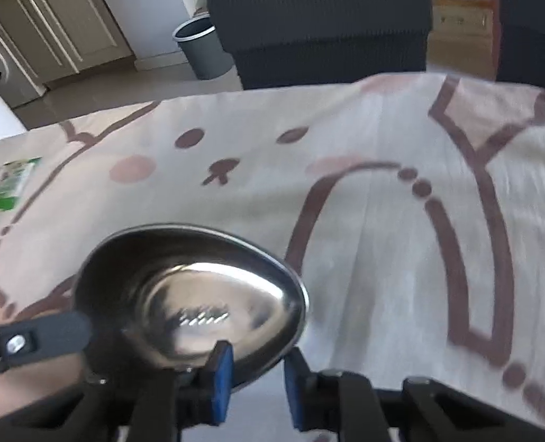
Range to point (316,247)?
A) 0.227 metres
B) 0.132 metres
A
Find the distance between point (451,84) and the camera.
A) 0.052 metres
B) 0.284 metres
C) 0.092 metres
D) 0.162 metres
B
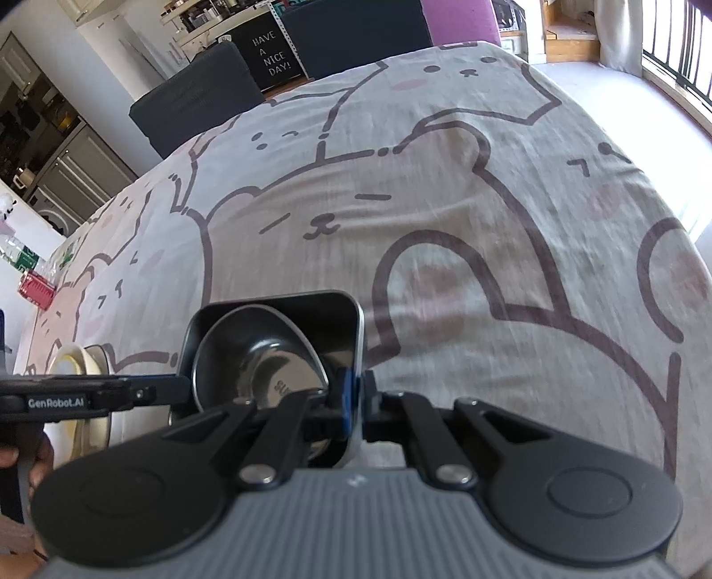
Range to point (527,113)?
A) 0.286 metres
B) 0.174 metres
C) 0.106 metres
A
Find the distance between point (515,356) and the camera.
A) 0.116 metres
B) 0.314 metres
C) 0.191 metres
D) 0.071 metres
C
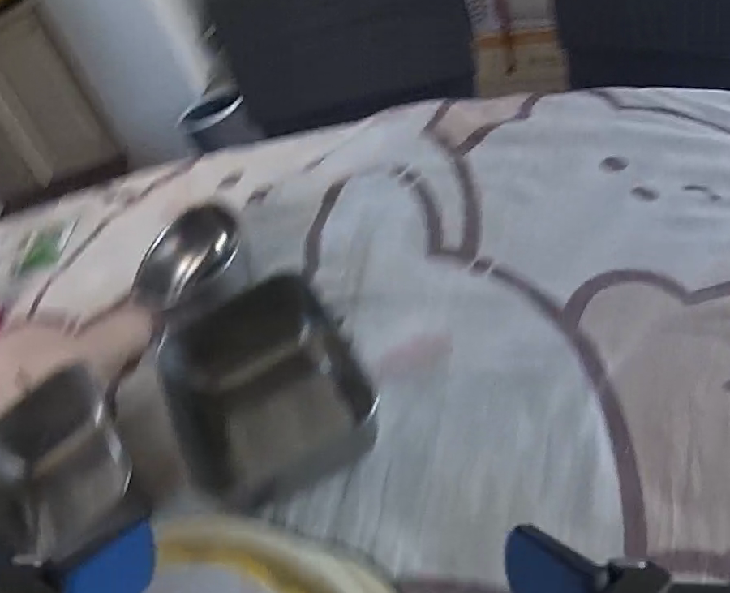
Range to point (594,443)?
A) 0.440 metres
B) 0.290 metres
B
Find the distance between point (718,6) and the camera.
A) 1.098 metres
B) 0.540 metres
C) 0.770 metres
C
